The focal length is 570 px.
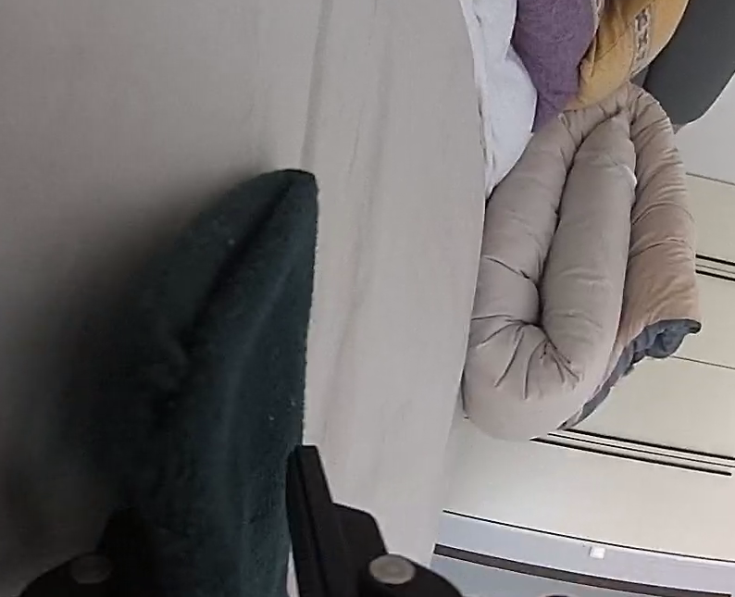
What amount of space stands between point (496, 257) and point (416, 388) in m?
0.53

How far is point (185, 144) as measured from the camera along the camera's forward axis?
0.11m

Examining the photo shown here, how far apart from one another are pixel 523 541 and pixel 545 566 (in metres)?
0.20

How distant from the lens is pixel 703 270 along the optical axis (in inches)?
95.51

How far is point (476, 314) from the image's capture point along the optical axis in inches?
35.96

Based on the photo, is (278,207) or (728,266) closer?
(278,207)

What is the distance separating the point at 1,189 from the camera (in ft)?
0.23

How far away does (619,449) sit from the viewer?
95.63 inches

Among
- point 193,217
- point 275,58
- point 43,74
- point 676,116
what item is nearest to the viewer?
point 43,74

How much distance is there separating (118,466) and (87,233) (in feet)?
0.15

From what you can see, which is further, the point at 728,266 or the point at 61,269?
the point at 728,266

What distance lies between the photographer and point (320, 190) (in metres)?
0.19

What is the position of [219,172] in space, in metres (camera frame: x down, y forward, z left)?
(-0.030, 0.129, 0.034)

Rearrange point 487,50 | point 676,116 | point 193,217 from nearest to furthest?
point 193,217 → point 487,50 → point 676,116

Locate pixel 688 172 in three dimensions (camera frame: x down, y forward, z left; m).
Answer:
(-0.625, 2.501, -1.655)

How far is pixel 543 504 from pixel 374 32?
2653 mm

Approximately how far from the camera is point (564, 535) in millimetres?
2446

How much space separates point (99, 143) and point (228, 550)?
7.4 cm

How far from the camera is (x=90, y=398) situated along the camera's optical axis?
0.10 metres

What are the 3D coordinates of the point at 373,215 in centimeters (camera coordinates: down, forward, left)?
(-3.8, 26.1, -0.3)

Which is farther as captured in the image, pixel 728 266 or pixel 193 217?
pixel 728 266

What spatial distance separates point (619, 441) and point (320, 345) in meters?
2.62

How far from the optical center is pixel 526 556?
8.270 feet
